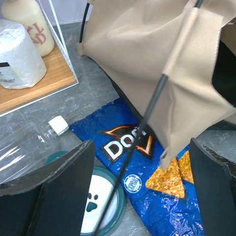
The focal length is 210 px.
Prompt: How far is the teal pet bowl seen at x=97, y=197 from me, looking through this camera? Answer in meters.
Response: 0.362

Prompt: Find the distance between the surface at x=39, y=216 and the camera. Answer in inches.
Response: 2.9

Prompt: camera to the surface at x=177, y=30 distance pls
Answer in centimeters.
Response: 21.0

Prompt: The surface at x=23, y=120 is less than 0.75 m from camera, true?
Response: Yes.

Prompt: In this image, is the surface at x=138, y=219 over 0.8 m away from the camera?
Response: No.

